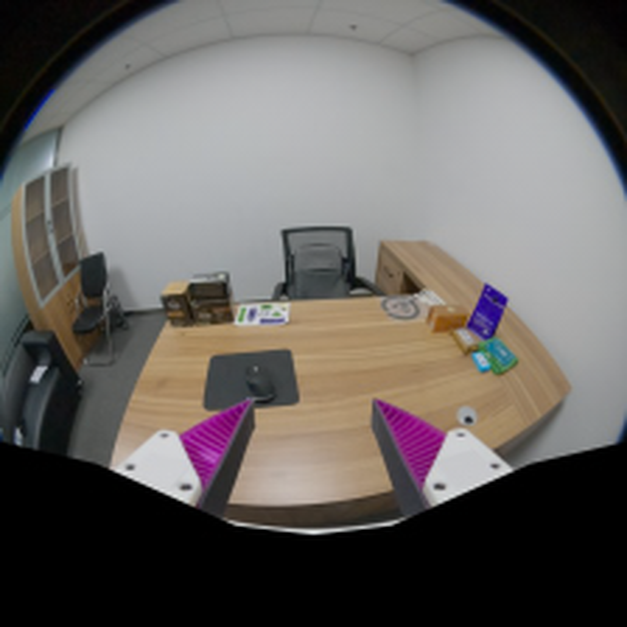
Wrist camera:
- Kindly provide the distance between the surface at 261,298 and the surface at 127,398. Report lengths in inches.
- It's about 58.2 inches.
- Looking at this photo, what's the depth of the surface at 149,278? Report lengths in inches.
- Maybe 75.8 inches.
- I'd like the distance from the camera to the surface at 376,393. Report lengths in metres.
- The surface at 376,393 sits about 0.615 metres away.
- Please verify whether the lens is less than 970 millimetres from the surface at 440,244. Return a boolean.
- false
